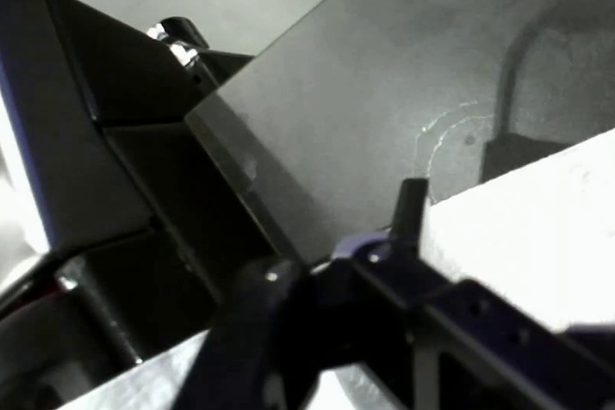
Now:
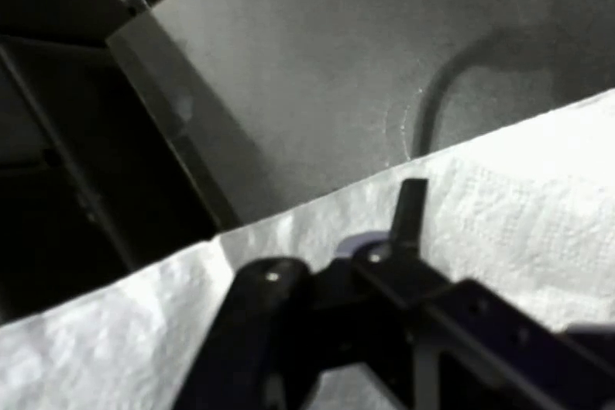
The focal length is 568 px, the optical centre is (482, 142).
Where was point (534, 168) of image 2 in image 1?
[539, 204]
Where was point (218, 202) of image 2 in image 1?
[282, 243]
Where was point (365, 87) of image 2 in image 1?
[395, 144]
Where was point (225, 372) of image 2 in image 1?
on the gripper
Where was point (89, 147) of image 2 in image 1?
[181, 210]
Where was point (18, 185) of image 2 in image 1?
[135, 250]
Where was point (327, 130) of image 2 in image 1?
[366, 181]
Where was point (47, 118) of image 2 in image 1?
[149, 191]
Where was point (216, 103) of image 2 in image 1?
[275, 163]
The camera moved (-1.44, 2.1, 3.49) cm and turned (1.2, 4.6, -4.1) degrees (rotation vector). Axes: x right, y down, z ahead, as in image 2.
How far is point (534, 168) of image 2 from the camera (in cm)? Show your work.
Same point in image 1: (539, 204)
Lens distortion: small
Without the rotation = (539, 204) rotated by (-1.2, -4.6, 4.1) degrees = (488, 218)
Disparity in y = 218 - 168 = 50 px
Pixels from centre = 218 - 142 = 76 px
Depth = (focal length * move down - pixels from centre * move ahead) / disparity = (568 * 2.1 - 76 * 3.49) / 50 = (1192.8 - 265.24) / 50 = 927.56 / 50 = 18.6 cm
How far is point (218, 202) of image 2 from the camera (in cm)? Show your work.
Same point in image 1: (282, 243)
Lens distortion: small
Without the rotation = (282, 243) rotated by (-1.2, -4.6, 4.1) degrees = (221, 242)
Disparity in y = 242 - 202 = 40 px
Pixels from centre = 242 - 142 = 100 px
Depth = (focal length * move down - pixels from centre * move ahead) / disparity = (568 * 2.1 - 100 * 3.49) / 40 = (1192.8 - 349) / 40 = 843.8 / 40 = 21.1 cm
